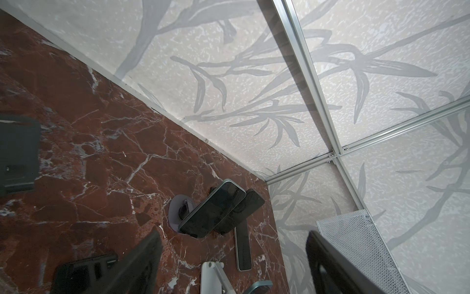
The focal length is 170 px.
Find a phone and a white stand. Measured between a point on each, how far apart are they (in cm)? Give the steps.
Phone: at (226, 196), depth ≈ 34.1 cm
White stand: at (213, 274), depth ≈ 39.1 cm
Offset across the image ≈ 18.9 cm
Depth offset = 39.1 - 34.1 = 5.0 cm
Distance = sqrt(offset across the image^2 + depth offset^2) = sqrt(18.9^2 + 5.0^2) = 19.6 cm
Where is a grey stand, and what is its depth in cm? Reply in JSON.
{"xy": [177, 202], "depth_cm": 39.8}
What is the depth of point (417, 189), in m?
0.599
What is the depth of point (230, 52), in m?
0.410
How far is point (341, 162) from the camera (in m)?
0.759
